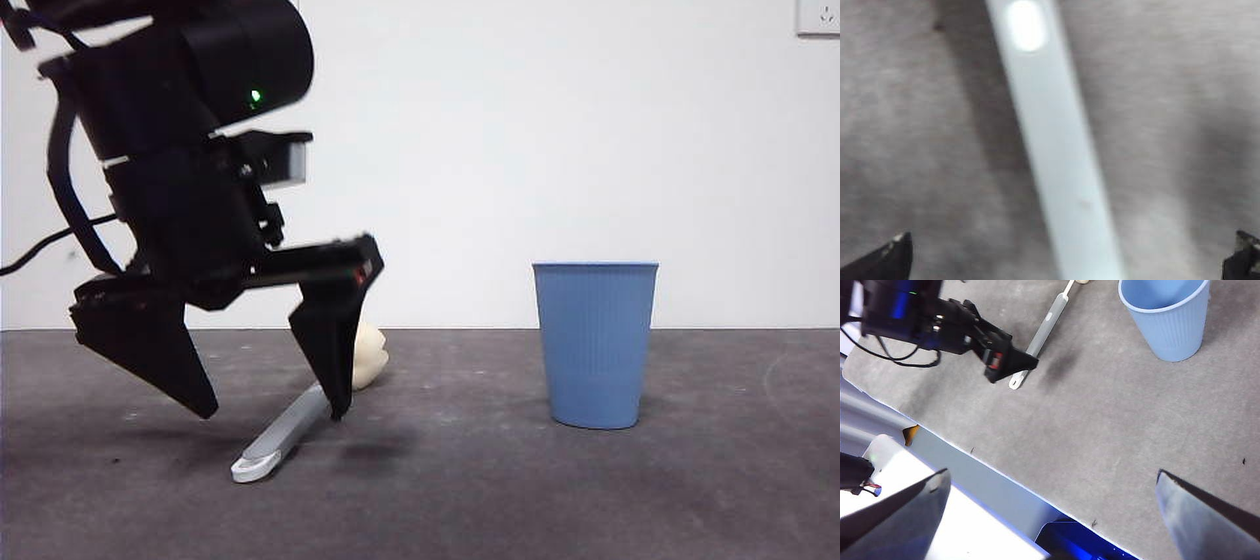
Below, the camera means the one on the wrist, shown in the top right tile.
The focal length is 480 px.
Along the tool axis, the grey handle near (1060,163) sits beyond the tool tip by 3.0 cm.
